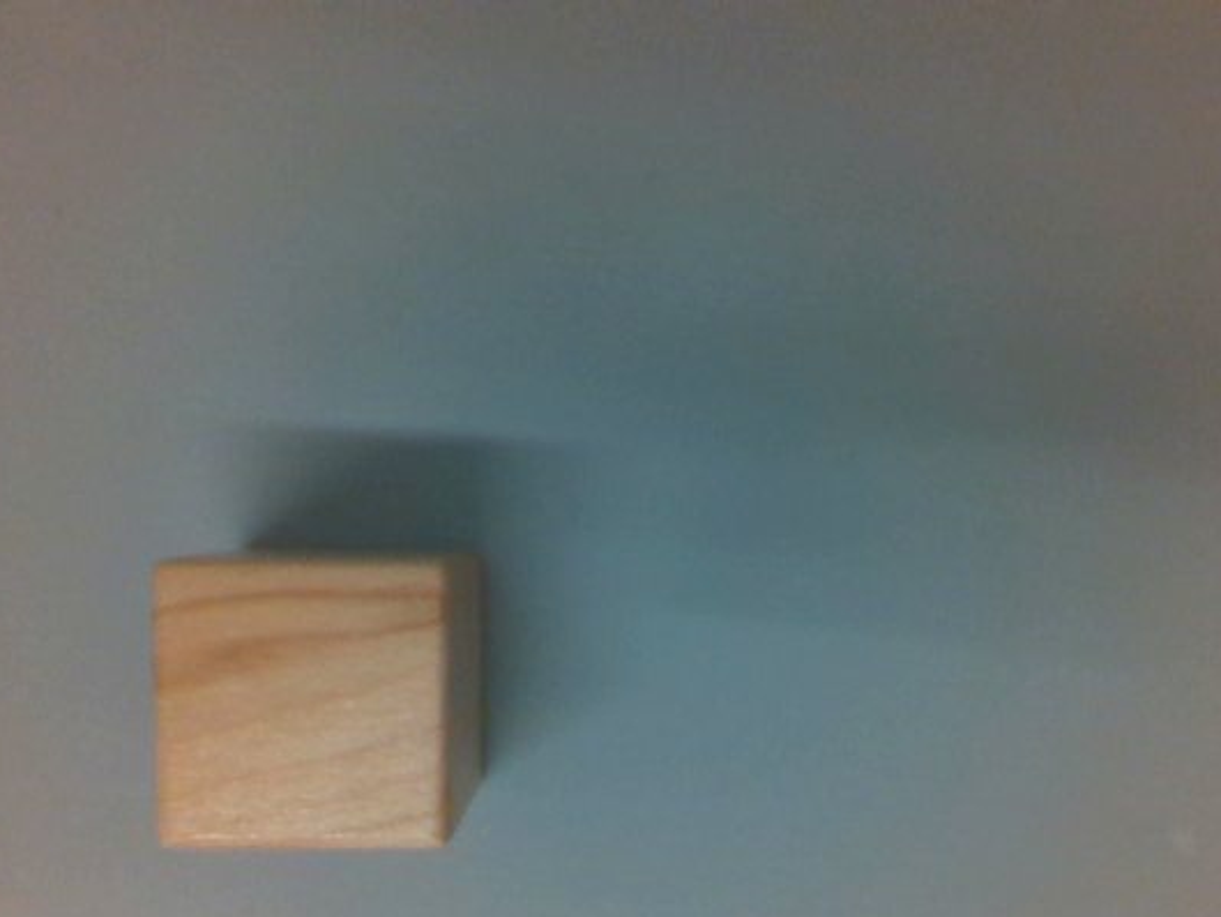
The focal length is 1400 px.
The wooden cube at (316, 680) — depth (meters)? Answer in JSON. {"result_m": 0.213}
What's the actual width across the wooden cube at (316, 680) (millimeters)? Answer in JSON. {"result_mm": 52}
